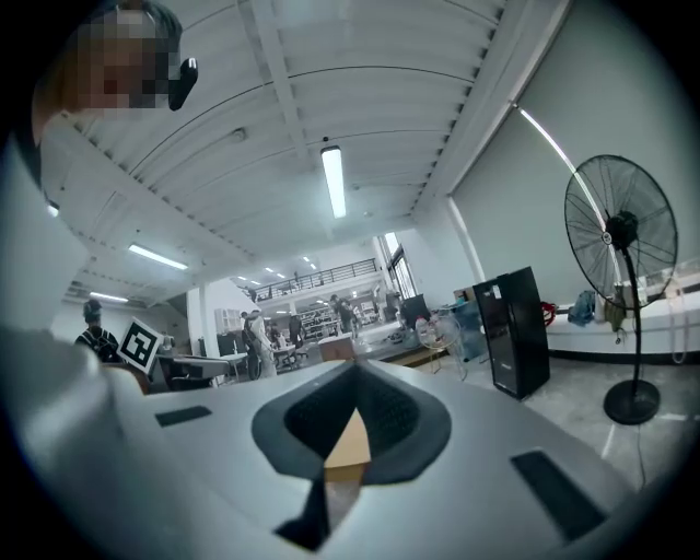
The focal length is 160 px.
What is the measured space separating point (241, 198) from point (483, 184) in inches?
134.81

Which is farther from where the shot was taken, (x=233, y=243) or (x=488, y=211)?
(x=233, y=243)

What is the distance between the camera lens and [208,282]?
11.413 ft

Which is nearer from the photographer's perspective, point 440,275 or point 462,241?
point 462,241

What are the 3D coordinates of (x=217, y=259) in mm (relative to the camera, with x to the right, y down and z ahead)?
(-3184, -436, 3149)

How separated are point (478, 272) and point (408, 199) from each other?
76.41 inches

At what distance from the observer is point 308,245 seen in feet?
11.824

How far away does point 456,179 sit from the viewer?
2.180 metres

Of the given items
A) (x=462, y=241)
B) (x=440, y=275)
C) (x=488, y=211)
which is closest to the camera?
(x=488, y=211)

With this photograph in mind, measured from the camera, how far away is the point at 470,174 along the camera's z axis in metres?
1.922

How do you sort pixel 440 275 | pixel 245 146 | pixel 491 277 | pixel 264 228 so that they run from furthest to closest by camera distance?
pixel 440 275 > pixel 264 228 > pixel 491 277 > pixel 245 146

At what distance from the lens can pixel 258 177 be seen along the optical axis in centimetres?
171.6

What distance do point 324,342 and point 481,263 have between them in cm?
305.0

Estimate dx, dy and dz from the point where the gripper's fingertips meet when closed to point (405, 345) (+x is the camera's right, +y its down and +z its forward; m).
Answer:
(1.019, 1.278, 2.973)

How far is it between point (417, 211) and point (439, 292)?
1.914 metres

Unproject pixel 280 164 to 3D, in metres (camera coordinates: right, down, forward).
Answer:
(-0.892, -1.375, 1.651)

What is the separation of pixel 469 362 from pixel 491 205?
2.236 meters

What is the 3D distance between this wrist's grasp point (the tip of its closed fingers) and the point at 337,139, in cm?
218.4

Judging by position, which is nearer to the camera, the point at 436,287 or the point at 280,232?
the point at 280,232

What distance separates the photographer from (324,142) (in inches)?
60.72

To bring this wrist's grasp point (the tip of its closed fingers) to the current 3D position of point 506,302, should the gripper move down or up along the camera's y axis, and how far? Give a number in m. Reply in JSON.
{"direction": "down", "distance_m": 0.131}

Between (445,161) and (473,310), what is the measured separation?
2.285 meters

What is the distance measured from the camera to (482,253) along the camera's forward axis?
2.194 metres

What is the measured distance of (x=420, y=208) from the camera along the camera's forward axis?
327.0cm

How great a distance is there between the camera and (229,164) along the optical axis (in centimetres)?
137.0

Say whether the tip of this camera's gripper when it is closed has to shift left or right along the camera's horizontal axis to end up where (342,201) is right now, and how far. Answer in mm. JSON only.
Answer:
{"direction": "left", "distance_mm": 155}

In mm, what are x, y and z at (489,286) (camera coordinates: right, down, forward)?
(1132, 62, 1154)
